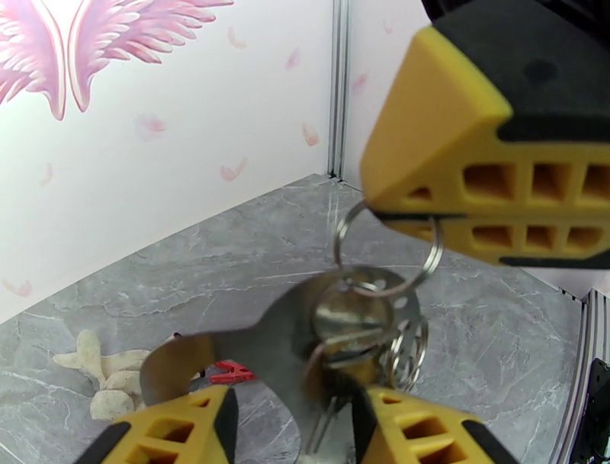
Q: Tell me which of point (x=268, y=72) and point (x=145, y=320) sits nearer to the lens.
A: point (x=145, y=320)
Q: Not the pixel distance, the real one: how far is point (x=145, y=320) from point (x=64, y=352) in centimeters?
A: 14.2
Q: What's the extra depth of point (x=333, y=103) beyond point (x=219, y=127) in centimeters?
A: 18.1
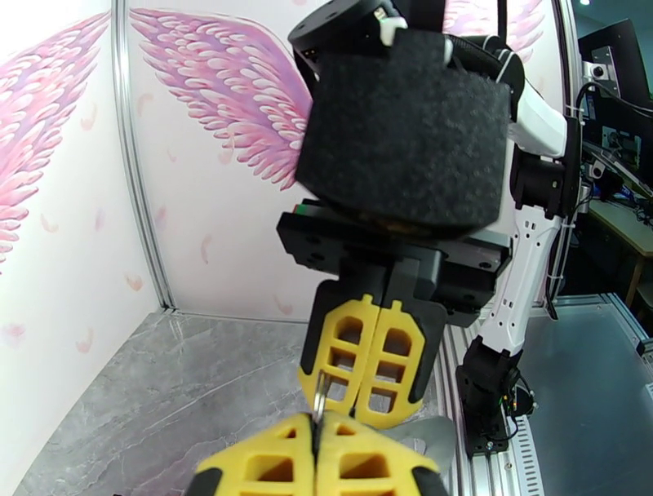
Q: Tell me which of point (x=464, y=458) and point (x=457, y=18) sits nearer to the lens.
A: point (x=464, y=458)
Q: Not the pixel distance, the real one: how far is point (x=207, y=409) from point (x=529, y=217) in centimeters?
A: 59.1
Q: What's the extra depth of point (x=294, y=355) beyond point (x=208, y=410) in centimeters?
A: 13.0
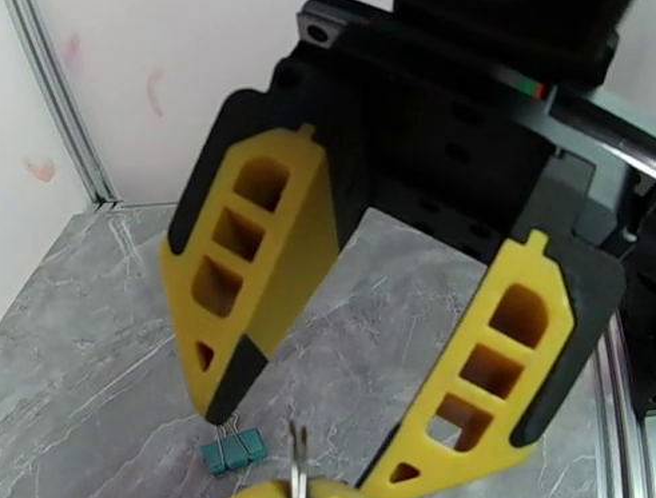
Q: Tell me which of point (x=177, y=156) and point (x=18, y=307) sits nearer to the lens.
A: point (x=18, y=307)
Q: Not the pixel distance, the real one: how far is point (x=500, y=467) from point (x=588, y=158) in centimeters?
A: 6.6
